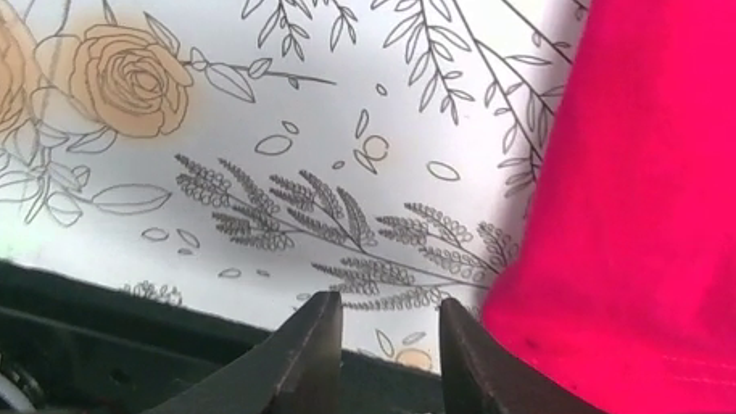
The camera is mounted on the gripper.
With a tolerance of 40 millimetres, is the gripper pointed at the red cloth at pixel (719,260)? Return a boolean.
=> false
